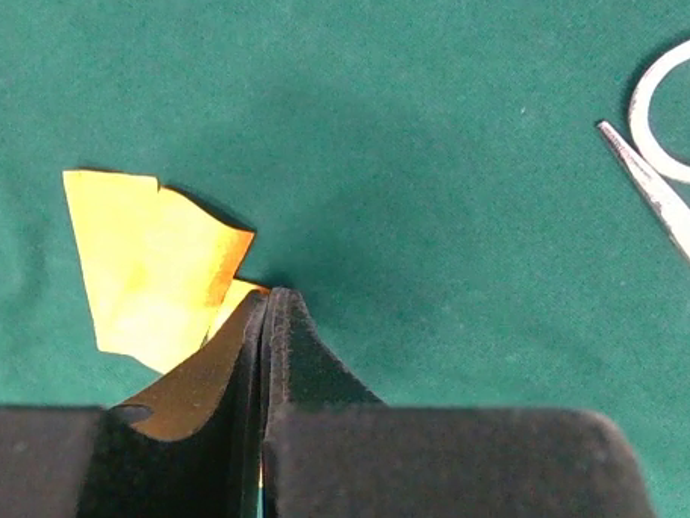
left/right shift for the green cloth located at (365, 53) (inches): right by 0.8
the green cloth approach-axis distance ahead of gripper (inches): 0.7
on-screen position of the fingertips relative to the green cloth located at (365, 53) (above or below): below
